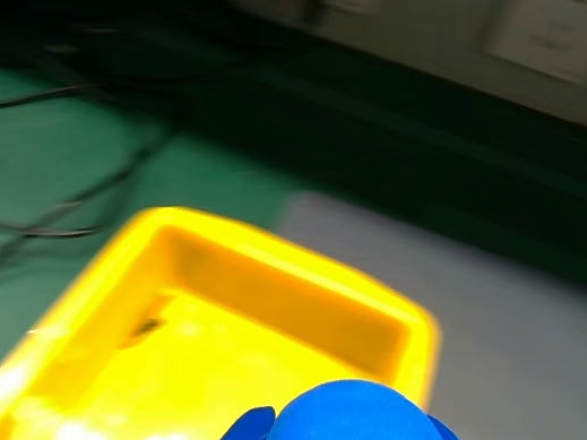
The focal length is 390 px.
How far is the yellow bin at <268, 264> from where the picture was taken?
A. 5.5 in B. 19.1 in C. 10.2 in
A
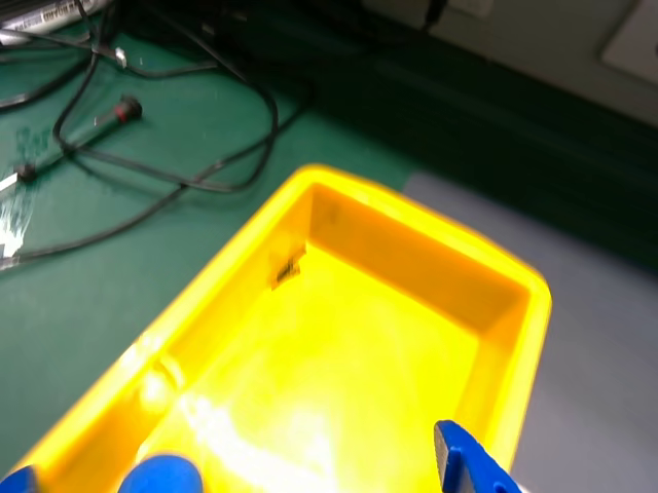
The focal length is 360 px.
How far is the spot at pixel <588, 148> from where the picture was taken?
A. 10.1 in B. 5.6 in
A
